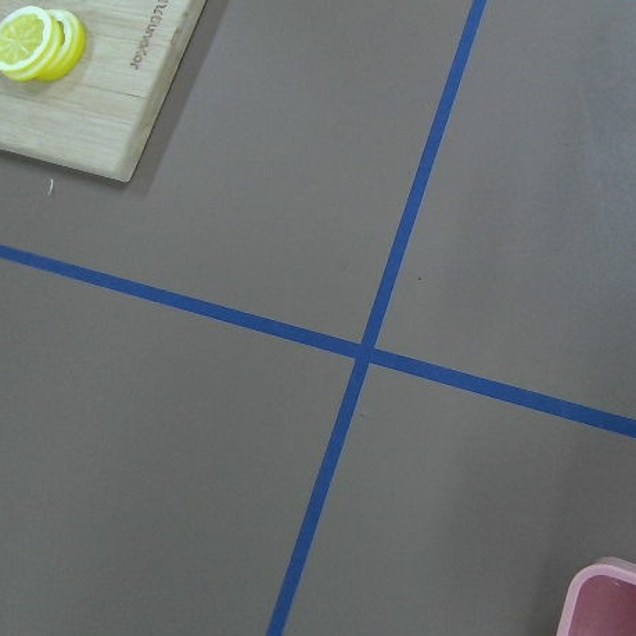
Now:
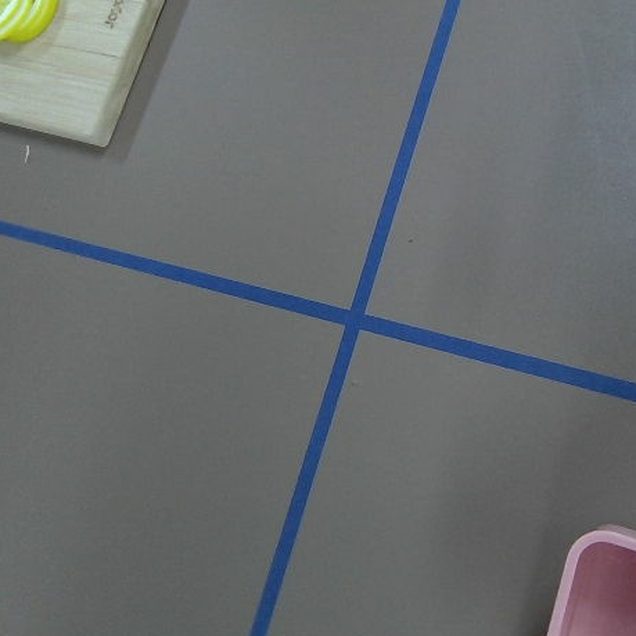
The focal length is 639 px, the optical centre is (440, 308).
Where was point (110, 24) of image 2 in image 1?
[135, 65]
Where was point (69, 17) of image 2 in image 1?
[96, 58]
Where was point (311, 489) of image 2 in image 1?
[320, 518]
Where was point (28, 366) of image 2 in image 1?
[47, 392]
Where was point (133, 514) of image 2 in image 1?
[146, 539]
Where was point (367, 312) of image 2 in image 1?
[377, 346]
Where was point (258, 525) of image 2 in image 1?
[268, 552]
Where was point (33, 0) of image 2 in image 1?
[62, 42]
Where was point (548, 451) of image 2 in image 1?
[550, 484]
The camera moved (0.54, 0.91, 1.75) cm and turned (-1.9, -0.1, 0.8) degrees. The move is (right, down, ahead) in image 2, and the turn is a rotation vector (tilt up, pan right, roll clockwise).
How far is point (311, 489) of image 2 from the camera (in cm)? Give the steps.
Match in image 1: (320, 518)
Lens distortion: small
Without the rotation = (320, 518) rotated by (1.9, 0.1, -0.8) degrees = (325, 496)
Parallax in x = 325 - 311 = 14 px
Pixels from centre = 325 - 440 = -115 px
Depth = (focal length * move right - pixels from centre * move ahead) / parallax = (639 * 0.54 - (-115) * 1.75) / 14 = (345.06 - (-201.25)) / 14 = 546.31 / 14 = 39.0 cm
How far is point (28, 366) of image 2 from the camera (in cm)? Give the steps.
Match in image 1: (47, 392)
Lens distortion: small
Without the rotation = (47, 392) rotated by (1.9, 0.1, -0.8) degrees = (51, 376)
Parallax in x = 51 - 28 = 23 px
Pixels from centre = 51 - 440 = -389 px
Depth = (focal length * move right - pixels from centre * move ahead) / parallax = (639 * 0.54 - (-389) * 1.75) / 23 = (345.06 - (-680.75)) / 23 = 1025.81 / 23 = 44.6 cm
